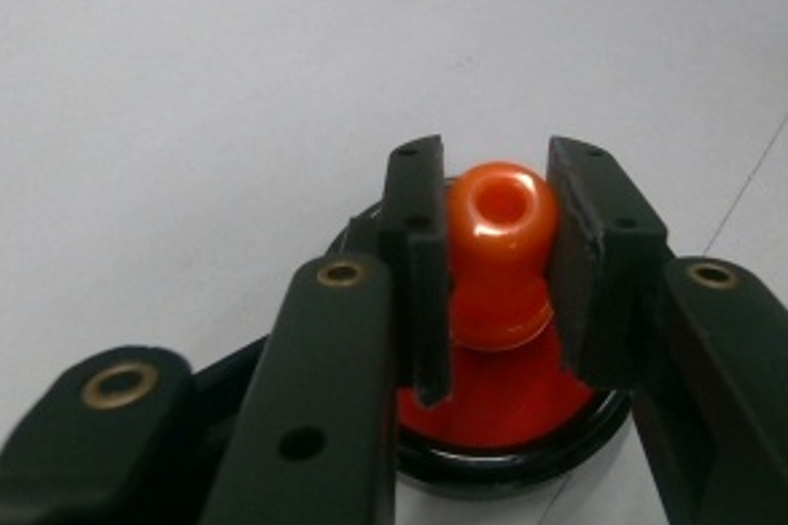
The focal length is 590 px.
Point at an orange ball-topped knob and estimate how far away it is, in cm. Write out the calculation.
Position in the image: (498, 200)
Edges: (501, 165), (501, 348)
Apparent span = 348 - 165 = 183 px
Real span ~ 3.2 cm
Depth = focal length * real span / apparent span = 590 * 3.2 / 183 = 10.3 cm
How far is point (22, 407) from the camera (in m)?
0.115
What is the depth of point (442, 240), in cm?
7.6
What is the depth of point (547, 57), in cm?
17.9
